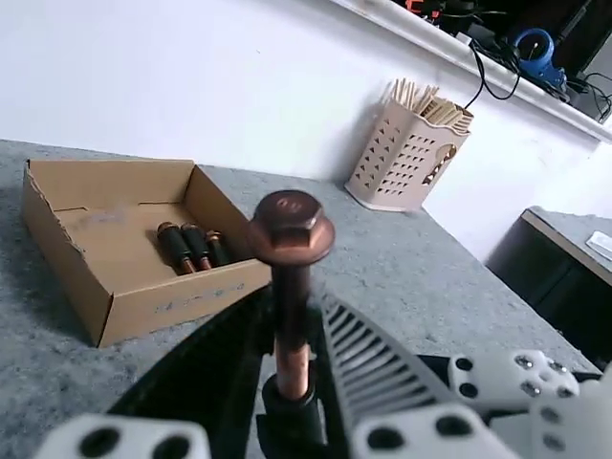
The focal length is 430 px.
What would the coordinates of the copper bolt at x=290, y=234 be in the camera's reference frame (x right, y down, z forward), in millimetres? [-4, 2, 101]
